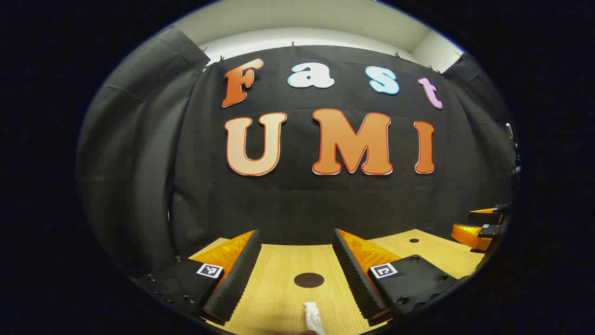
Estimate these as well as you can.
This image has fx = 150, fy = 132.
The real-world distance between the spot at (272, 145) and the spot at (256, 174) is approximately 15.3 centimetres.
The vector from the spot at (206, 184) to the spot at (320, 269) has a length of 61.4 centimetres.
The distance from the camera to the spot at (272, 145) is 59.8 centimetres.
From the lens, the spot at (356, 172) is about 59.7 centimetres away.
